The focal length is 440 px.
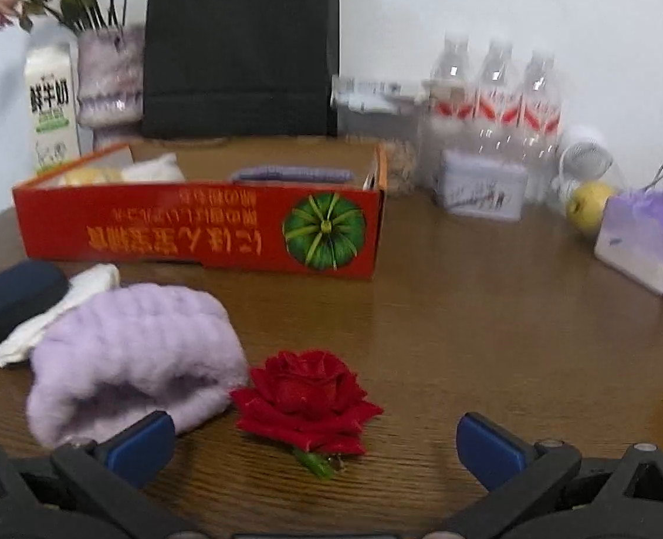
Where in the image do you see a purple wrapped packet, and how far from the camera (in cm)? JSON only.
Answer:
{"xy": [651, 242], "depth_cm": 34.4}

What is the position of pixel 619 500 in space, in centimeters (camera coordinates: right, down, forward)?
(5.1, 3.9, 5.6)

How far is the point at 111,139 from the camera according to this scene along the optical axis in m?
0.560

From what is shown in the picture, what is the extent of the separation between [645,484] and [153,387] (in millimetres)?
163

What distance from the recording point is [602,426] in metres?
0.189

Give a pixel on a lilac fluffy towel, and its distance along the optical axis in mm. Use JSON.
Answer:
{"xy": [129, 359], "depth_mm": 148}

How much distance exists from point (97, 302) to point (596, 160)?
598 mm

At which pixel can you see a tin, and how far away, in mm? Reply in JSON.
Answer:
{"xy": [484, 186], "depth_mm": 488}

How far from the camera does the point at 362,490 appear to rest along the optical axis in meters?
0.159

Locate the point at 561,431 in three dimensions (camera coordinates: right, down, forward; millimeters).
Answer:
(117, 79, 187)

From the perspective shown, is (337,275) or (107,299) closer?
(107,299)

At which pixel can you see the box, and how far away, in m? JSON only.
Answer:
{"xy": [199, 230], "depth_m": 0.319}

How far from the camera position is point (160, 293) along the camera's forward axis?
182 mm

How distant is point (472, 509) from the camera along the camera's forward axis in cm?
6.2

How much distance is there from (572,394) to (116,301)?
240 mm

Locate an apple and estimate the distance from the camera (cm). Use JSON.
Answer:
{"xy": [589, 206], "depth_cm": 43.0}

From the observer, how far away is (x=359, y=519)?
145mm

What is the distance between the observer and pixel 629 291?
340 mm

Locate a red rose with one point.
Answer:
[308,400]

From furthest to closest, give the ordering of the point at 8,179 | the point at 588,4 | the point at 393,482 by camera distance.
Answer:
the point at 8,179, the point at 588,4, the point at 393,482

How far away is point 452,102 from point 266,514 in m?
0.520

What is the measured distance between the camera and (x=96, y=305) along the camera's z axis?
16.6cm

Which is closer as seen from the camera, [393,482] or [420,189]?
[393,482]
